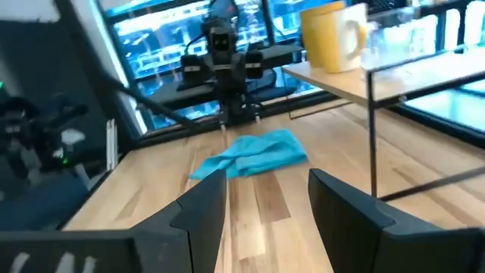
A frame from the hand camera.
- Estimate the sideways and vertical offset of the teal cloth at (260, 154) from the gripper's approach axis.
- 1.5 cm to the right; 15.6 cm down.
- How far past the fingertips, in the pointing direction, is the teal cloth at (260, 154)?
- 36.6 cm.
